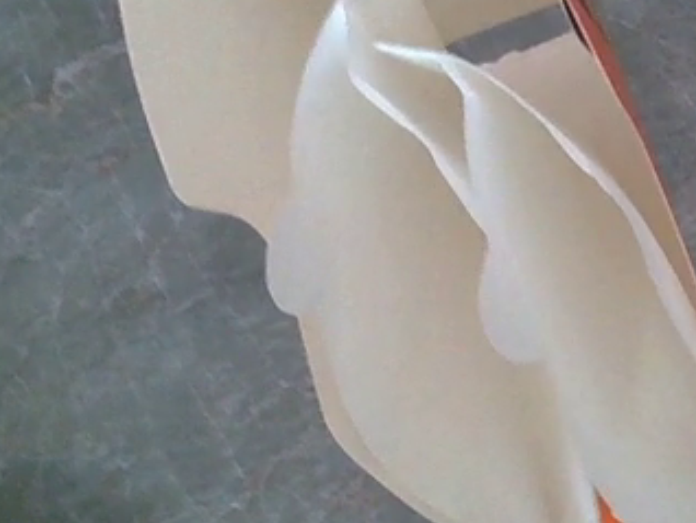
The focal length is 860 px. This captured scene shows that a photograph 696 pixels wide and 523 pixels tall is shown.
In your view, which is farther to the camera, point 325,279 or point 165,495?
point 165,495

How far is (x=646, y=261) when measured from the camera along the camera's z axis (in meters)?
0.125

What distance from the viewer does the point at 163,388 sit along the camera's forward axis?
0.252m

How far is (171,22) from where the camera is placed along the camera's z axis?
0.433 ft

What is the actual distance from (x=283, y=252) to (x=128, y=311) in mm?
135

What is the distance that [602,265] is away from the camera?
12.6 cm

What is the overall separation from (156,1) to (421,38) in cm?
3.9

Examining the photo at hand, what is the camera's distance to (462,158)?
11.8 centimetres

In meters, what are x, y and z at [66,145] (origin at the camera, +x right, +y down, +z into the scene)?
(-0.082, -0.034, 0.270)

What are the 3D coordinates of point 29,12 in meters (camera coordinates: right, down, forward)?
(-0.095, -0.076, 0.279)

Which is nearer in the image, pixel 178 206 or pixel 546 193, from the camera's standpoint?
pixel 546 193

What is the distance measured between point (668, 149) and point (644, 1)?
1.69 inches

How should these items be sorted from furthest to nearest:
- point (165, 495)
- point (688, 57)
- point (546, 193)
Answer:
point (165, 495) → point (688, 57) → point (546, 193)

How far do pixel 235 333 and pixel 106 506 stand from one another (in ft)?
0.198

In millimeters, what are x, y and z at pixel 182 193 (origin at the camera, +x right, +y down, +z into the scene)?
(-24, -10, 134)

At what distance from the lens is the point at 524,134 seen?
116 mm

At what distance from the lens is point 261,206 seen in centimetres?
13.6

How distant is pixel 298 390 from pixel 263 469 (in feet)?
0.077

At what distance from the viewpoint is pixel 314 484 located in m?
0.236

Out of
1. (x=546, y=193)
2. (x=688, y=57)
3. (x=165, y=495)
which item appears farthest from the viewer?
(x=165, y=495)

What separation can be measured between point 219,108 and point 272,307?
11.8 cm

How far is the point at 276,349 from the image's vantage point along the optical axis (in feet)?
0.802

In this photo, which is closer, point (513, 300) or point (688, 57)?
point (513, 300)
